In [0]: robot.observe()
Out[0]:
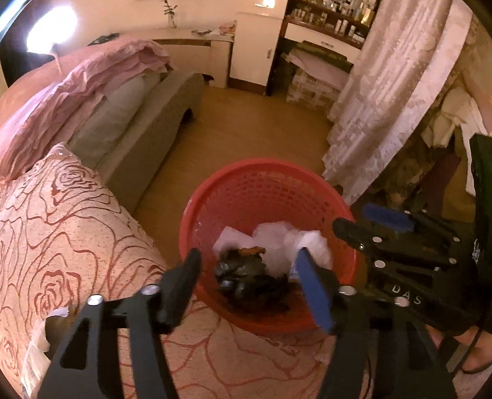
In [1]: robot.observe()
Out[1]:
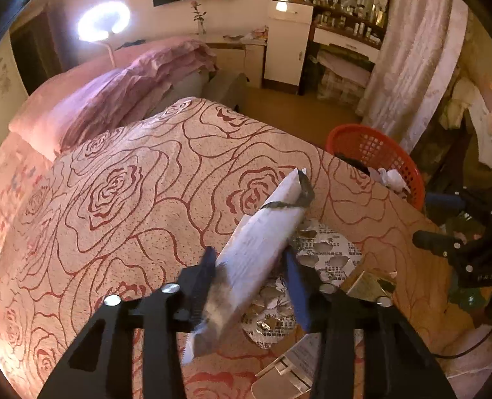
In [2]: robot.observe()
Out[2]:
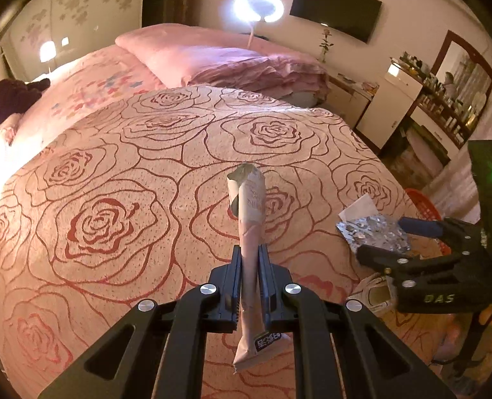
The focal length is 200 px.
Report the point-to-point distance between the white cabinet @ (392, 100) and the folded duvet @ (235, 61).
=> Approx. 124.4cm
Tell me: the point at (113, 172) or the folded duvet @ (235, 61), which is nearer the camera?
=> The point at (113, 172)
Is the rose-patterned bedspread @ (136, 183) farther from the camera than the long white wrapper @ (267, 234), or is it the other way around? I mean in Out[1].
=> The rose-patterned bedspread
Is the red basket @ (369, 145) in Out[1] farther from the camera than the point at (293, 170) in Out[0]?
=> Yes
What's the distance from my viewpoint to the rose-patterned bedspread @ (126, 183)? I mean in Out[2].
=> Approx. 16.3cm
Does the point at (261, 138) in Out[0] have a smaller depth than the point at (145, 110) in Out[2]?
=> No
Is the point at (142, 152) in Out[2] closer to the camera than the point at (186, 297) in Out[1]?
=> No
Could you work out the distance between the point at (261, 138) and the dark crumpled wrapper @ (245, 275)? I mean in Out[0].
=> Approx. 96.4cm
